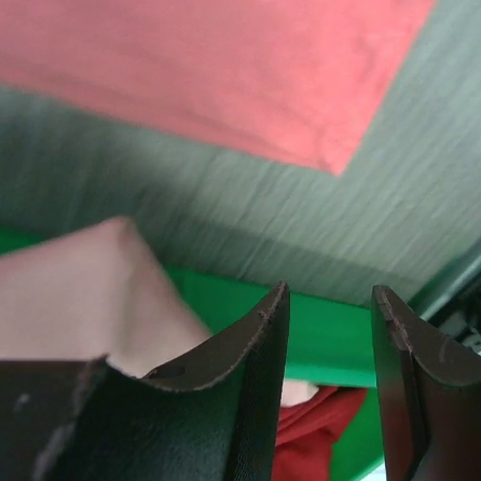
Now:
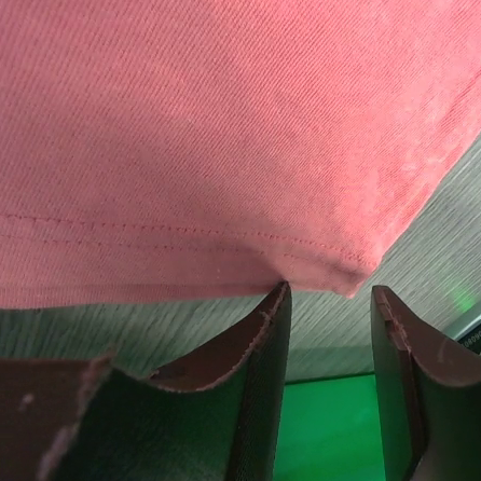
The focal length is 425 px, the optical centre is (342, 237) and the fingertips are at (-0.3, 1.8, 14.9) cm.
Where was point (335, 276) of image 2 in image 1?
[320, 146]
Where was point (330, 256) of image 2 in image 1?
[315, 122]
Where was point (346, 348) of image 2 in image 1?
[344, 263]
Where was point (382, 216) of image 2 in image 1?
[357, 86]
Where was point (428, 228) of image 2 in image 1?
[402, 119]
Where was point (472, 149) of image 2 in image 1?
[428, 35]
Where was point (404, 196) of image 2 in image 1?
[374, 68]
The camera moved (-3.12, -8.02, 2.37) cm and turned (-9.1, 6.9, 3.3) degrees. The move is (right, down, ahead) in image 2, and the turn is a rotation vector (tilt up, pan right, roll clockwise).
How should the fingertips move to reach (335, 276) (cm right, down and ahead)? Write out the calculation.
Same point in image 1: (320, 146)
Lens distortion: small
Without the rotation = (320, 146) rotated by (9.1, -6.9, -3.3) degrees = (258, 73)
Shift in y = 73 - 276 = -203 px
Pixels from centre = 73 - 237 = -164 px
Depth = (focal length * move down - pixels from centre * move ahead) / shift = (425 * (-8.02) - (-164) * 2.37) / (-203) = (-3408.5 - (-388.68)) / (-203) = -3019.82 / (-203) = 14.9 cm
Right of the camera = (x - centre x) * depth / focal length = (335 - 342) * 14.9 / 425 = -0.2 cm
Down from the camera = (y - centre y) * depth / focal length = (276 - 237) * 14.9 / 425 = 1.4 cm
Offset = (right, down, depth) - fingertips = (-0.2, 1.4, 14.9) - (-0.3, 1.8, 14.9) = (0.1, -0.4, 0.0) cm
Between the fingers? yes
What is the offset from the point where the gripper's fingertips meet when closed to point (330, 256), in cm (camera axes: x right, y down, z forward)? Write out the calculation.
Same point in image 1: (315, 122)
Lens distortion: small
Without the rotation = (315, 122) rotated by (9.1, -6.9, -3.3) degrees = (251, 46)
Shift in y = 46 - 256 = -210 px
Pixels from centre = 46 - 237 = -191 px
Depth = (focal length * move down - pixels from centre * move ahead) / shift = (425 * (-8.02) - (-191) * 2.37) / (-210) = (-3408.5 - (-452.67)) / (-210) = -2955.83 / (-210) = 14.1 cm
Right of the camera = (x - centre x) * depth / focal length = (330 - 342) * 14.1 / 425 = -0.4 cm
Down from the camera = (y - centre y) * depth / focal length = (256 - 237) * 14.1 / 425 = 0.6 cm
Offset = (right, down, depth) - fingertips = (-0.4, 0.6, 14.1) - (-0.3, 1.8, 14.9) = (-0.1, -1.2, -0.8) cm
Between the fingers? maybe
